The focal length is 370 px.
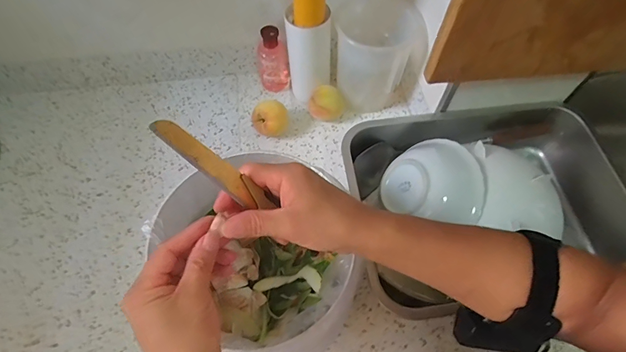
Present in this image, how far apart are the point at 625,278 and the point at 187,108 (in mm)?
670

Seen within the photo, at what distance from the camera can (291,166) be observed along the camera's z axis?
0.978 feet

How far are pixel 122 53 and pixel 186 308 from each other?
22.96 inches

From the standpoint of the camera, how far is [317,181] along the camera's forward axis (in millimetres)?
292

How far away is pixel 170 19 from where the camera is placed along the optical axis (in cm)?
64.9

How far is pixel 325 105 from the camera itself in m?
0.653

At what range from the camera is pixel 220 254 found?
30.9 centimetres

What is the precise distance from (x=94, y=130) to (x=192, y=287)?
1.782 feet

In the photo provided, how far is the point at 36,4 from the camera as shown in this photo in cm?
60.2

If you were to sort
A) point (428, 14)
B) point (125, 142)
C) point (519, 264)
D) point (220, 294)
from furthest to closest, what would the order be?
point (125, 142)
point (428, 14)
point (220, 294)
point (519, 264)

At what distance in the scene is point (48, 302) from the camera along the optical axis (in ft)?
1.766

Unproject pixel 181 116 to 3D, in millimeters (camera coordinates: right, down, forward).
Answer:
(-246, -110, 697)

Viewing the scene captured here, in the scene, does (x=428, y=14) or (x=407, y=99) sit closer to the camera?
(x=428, y=14)

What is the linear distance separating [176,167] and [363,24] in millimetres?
397

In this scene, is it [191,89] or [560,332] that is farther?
[191,89]

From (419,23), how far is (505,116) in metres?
0.208

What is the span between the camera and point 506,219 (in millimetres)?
475

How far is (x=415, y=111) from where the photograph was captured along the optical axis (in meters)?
0.685

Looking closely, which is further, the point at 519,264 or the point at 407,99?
the point at 407,99

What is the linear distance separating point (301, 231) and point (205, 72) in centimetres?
55.6

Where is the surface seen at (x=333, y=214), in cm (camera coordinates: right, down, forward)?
(1.6, 2.9, 28.4)

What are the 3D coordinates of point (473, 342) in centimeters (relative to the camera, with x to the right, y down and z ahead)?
(14.9, 15.5, 34.6)

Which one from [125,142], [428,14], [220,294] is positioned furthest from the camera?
[125,142]
